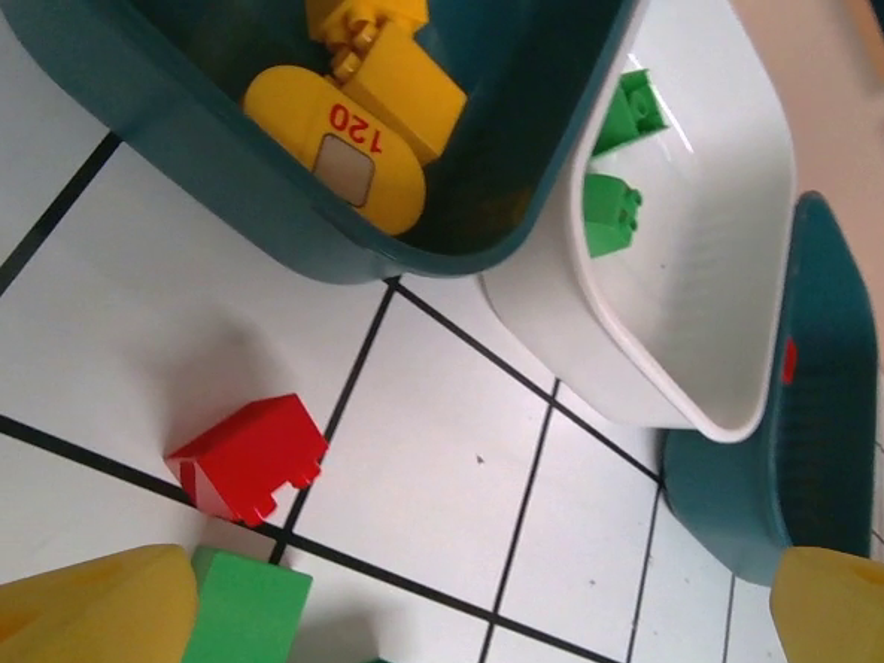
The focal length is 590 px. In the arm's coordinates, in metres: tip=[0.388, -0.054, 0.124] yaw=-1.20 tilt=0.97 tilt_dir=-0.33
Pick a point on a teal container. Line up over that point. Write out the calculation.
Teal container: pixel (763, 495)
Going straight down, the gripper lands at: (218, 537)
Error right in the image ≈ 0.223 m
Error up in the image ≈ 0.014 m
Image right, in the arm's axes = (cos(yaw), sin(yaw)) = (cos(-1.20), sin(-1.20)) = (0.362, -0.932)
Image up, in the arm's axes = (-sin(yaw), cos(yaw)) = (0.932, 0.362)
Move = error right × image right + error up × image up = 0.223 × (0.362, -0.932) + 0.014 × (0.932, 0.362) = (0.094, -0.203) m
New position = tip + move = (0.388, -0.054) + (0.094, -0.203) = (0.482, -0.257) m
Length of the move = √(0.094² + (-0.203)²) = 0.224 m
Lined up before moving (within 0.02 m)? 0.224 ≥ 0.02, so no
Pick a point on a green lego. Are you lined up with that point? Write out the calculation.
Green lego: pixel (249, 599)
Going straight down, the gripper lands at: (218, 537)
Error right in the image ≈ 0.004 m
Error up in the image ≈ -0.015 m
Image right, in the arm's axes = (cos(yaw), sin(yaw)) = (cos(-1.20), sin(-1.20)) = (0.362, -0.932)
Image up, in the arm's axes = (-sin(yaw), cos(yaw)) = (0.932, 0.362)
Move = error right × image right + error up × image up = 0.004 × (0.362, -0.932) + (-0.015) × (0.932, 0.362) = (-0.013, -0.009) m
New position = tip + move = (0.388, -0.054) + (-0.013, -0.009) = (0.375, -0.063) m
Length of the move = √((-0.013)² + (-0.009)²) = 0.016 m
Lined up (within 0.02 m)? 0.016 < 0.02, so yes
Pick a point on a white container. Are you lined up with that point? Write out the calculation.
White container: pixel (658, 328)
Going straight down, the gripper lands at: (218, 537)
Error right in the image ≈ 0.239 m
Error up in the image ≈ 0.111 m
Image right, in the arm's axes = (cos(yaw), sin(yaw)) = (cos(-1.20), sin(-1.20)) = (0.362, -0.932)
Image up, in the arm's axes = (-sin(yaw), cos(yaw)) = (0.932, 0.362)
Move = error right × image right + error up × image up = 0.239 × (0.362, -0.932) + 0.111 × (0.932, 0.362) = (0.190, -0.183) m
New position = tip + move = (0.388, -0.054) + (0.190, -0.183) = (0.578, -0.237) m
Length of the move = √(0.190² + (-0.183)²) = 0.264 m
Lined up (within 0.02 m)? 0.264 ≥ 0.02, so no
